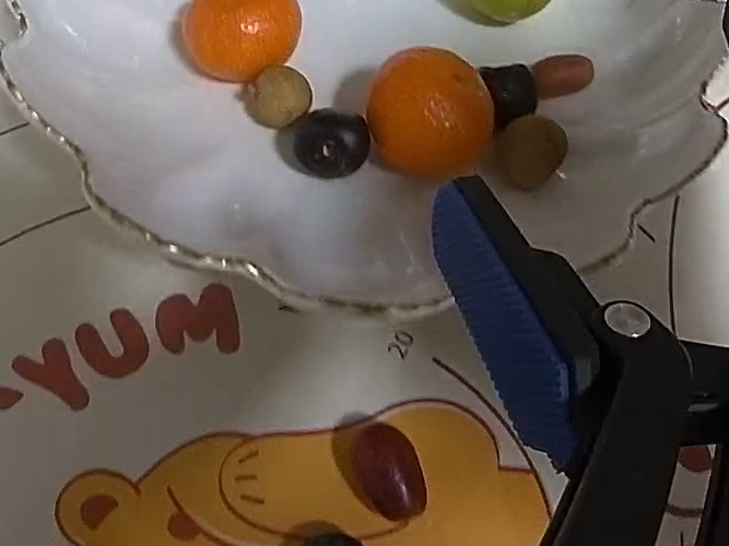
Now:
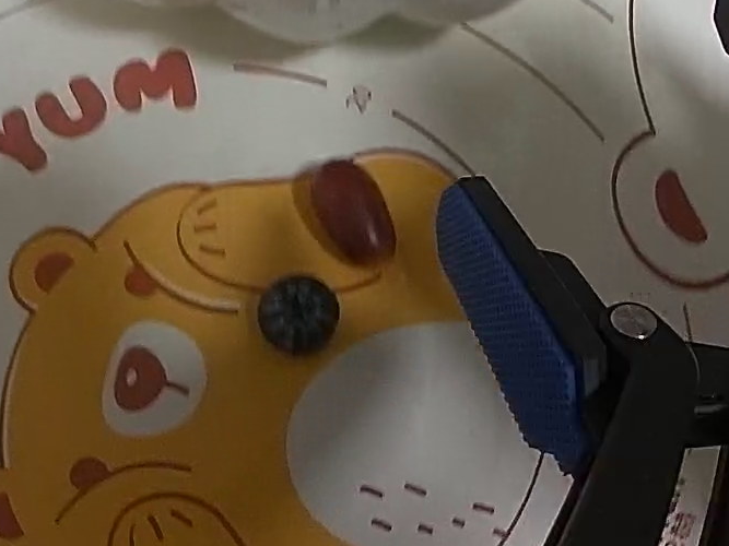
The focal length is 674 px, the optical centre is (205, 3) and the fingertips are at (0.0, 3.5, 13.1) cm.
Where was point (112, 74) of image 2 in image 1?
[153, 309]
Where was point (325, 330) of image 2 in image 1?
out of view
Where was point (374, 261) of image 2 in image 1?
[404, 516]
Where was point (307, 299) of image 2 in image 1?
out of view
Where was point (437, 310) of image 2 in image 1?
out of view
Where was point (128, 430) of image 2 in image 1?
out of view
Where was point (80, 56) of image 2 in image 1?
[120, 284]
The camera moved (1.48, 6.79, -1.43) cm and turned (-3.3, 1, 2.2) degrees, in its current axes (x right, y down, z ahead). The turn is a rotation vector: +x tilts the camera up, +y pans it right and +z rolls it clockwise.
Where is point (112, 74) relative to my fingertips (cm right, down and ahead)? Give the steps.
In image 1: (153, 309)
Lens distortion: too large to triangulate
Estimated depth ≈ 23.2 cm
Right of the camera = (x - centre x) · depth / focal length = (112 - 205) · 23.2 / 674 = -3.2 cm
Down from the camera = (y - centre y) · depth / focal length = (74 - 3) · 23.2 / 674 = 2.4 cm
From the fingertips = (right, down, depth) - fingertips = (-3.2, 2.4, 23.2) - (0.0, 3.5, 13.1) = (-3.2, -1.1, 10.1) cm
Between the fingers? no
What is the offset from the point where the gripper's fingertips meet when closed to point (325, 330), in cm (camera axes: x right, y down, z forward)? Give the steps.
In image 1: out of view, so can't triangulate
Estimated depth ≈ 15.5 cm
Right of the camera ≈ 3.0 cm
Down from the camera ≈ 8.3 cm
From the fingertips = (right, down, depth) - fingertips = (3.0, 8.3, 15.5) - (0.0, 3.5, 13.1) = (3.0, 4.8, 2.4) cm
Between the fingers? no
